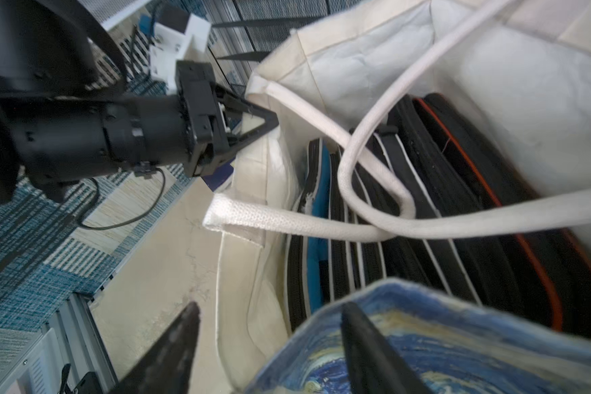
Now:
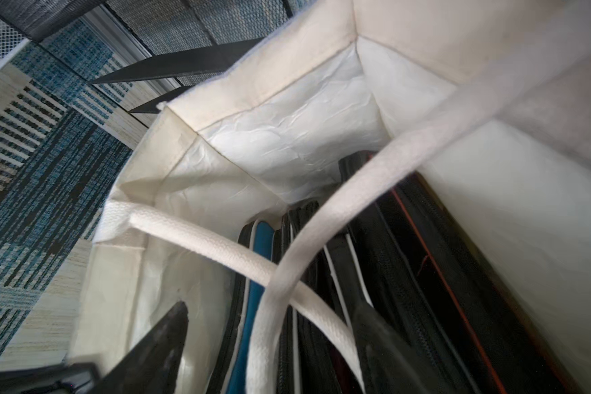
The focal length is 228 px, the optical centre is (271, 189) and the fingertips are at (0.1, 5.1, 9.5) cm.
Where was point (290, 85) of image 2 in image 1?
[385, 23]
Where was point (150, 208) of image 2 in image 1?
[279, 84]
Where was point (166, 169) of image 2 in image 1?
[280, 76]
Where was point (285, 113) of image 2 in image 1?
[373, 45]
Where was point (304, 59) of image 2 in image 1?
[400, 4]
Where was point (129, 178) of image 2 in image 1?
[261, 71]
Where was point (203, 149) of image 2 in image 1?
[305, 69]
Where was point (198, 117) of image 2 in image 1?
[313, 44]
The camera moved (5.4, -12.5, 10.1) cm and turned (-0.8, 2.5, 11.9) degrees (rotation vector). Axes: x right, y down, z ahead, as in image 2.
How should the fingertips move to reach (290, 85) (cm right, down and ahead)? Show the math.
In image 1: (385, 23)
Lens distortion: small, but non-square pixels can throw off triangulation
Depth by eye ≈ 14.0 cm
Right of the camera ≈ 1.1 cm
Down from the camera ≈ -6.0 cm
From the fingertips = (right, down, depth) - fingertips = (1.1, -6.0, 14.0) - (0.1, 5.1, 9.5) = (1.0, -11.1, 4.5) cm
Is that point where the fingertips would close? no
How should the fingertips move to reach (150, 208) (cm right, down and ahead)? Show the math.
In image 1: (279, 84)
Lens distortion: small, but non-square pixels can throw off triangulation
Depth by eye ≈ 14.3 cm
Right of the camera = (x - centre x) × depth / focal length = (150 - 271) × 14.3 / 228 = -7.6 cm
Down from the camera = (y - centre y) × depth / focal length = (208 - 189) × 14.3 / 228 = 1.2 cm
From the fingertips = (right, down, depth) - fingertips = (-7.6, 1.2, 14.3) - (0.1, 5.1, 9.5) = (-7.7, -3.9, 4.8) cm
Is that point where the fingertips would close? no
